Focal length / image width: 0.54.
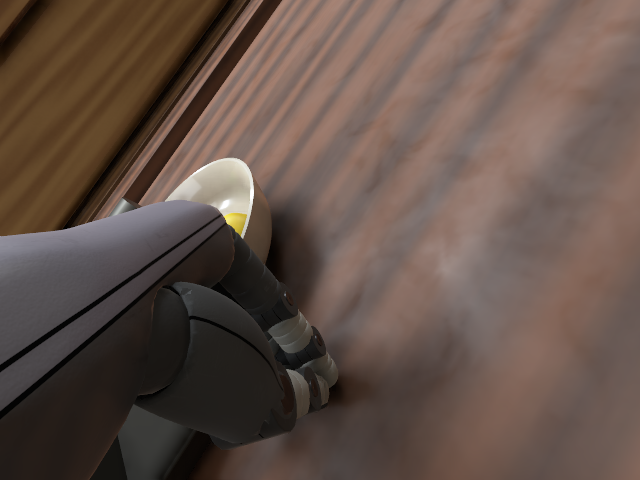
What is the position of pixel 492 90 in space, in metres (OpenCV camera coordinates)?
(0.095, -0.082, 0.196)

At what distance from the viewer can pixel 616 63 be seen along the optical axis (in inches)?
6.26

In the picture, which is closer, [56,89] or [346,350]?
[346,350]

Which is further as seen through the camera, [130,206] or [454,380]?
[130,206]

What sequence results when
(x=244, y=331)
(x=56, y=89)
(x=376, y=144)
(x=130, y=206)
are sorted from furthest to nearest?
(x=56, y=89), (x=376, y=144), (x=130, y=206), (x=244, y=331)

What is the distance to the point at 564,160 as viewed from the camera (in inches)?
6.02

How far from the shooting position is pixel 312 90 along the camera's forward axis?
332 millimetres

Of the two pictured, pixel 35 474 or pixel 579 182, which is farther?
pixel 579 182

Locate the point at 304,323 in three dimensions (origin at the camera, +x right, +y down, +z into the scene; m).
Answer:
(-0.007, 0.036, 0.153)

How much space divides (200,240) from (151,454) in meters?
0.176

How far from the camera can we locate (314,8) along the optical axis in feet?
1.418

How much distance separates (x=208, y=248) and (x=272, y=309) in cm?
5.1

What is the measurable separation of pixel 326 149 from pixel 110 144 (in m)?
0.878

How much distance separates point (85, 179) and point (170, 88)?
0.353 m

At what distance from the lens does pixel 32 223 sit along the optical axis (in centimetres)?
88.2

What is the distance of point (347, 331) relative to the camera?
18.1 cm

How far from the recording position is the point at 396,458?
13.8 centimetres

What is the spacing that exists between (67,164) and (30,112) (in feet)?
0.429

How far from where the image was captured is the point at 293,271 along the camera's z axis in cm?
22.8

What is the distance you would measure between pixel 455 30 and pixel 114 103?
0.930 m

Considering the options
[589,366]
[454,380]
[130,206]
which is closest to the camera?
[589,366]

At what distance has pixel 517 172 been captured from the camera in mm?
164

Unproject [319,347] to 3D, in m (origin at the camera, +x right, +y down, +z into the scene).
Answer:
(0.000, 0.047, 0.156)
